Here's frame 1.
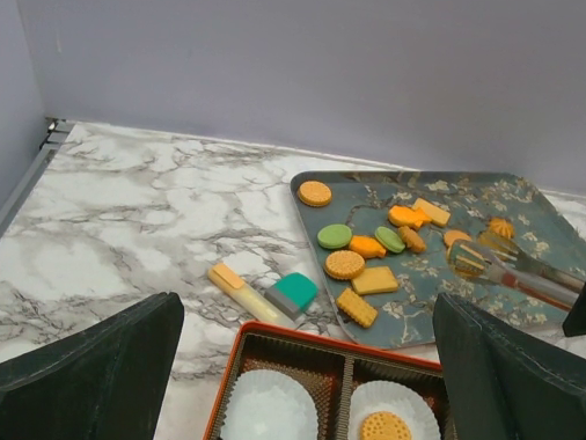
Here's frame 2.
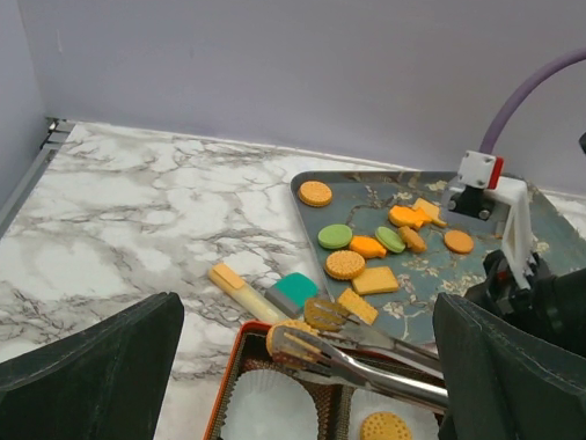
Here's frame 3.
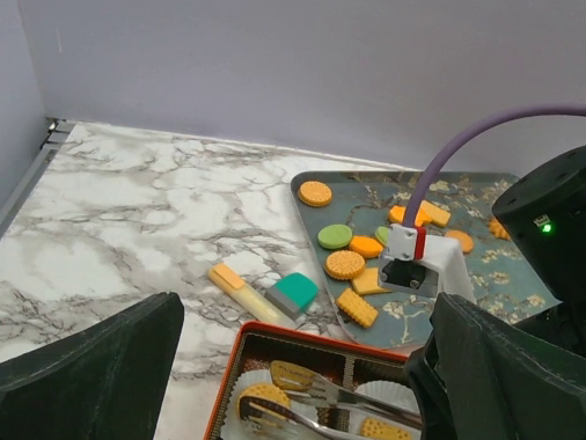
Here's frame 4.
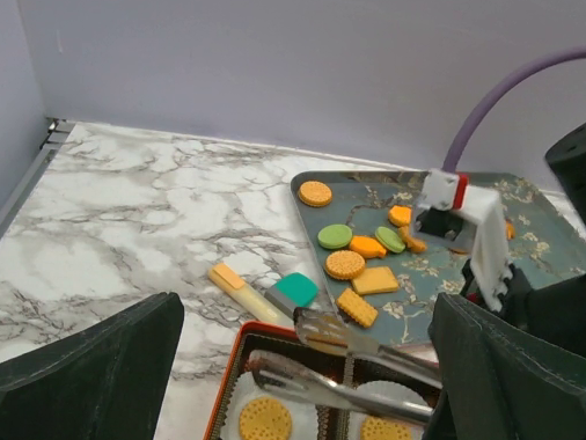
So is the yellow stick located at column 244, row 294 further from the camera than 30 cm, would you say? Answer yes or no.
yes
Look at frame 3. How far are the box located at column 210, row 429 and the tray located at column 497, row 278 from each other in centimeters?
43.0
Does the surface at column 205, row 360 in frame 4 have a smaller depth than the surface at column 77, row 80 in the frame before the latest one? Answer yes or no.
yes
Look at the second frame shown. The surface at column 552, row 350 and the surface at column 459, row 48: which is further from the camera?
surface at column 459, row 48
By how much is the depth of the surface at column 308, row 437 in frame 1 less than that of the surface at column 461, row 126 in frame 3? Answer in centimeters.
34.3
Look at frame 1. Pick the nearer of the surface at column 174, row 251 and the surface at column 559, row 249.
surface at column 174, row 251
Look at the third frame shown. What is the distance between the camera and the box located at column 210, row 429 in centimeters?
35.0
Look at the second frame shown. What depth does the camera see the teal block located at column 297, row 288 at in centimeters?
51.0
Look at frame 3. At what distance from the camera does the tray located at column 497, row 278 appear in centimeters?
59.6
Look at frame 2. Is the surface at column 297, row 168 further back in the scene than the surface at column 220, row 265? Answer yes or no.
yes
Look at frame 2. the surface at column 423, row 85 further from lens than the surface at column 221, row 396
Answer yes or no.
yes
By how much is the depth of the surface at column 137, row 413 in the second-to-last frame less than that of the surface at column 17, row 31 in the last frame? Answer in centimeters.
50.8
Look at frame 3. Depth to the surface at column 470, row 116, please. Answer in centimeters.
71.9
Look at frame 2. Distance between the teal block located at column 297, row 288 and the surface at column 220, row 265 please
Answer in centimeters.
9.1
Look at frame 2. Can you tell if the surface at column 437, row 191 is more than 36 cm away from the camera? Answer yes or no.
yes
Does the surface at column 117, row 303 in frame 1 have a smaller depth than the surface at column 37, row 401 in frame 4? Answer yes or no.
no
